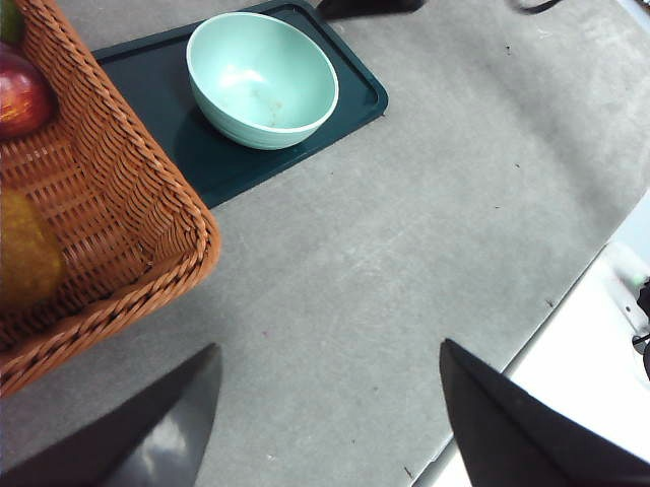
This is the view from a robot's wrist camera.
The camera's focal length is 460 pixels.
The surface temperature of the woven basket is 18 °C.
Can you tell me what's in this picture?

A grey surface seen from above holds a brown woven basket with fruit-like items in it and a pale green bowl on a dark tray, with dark gripper fingers at the bottom edge.

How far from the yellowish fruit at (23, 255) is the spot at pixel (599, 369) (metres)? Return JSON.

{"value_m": 0.470}

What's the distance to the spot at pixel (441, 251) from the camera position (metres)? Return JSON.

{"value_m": 0.428}

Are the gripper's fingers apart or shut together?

The gripper is open.

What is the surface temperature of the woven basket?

18 °C.

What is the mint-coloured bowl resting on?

A dark tray.

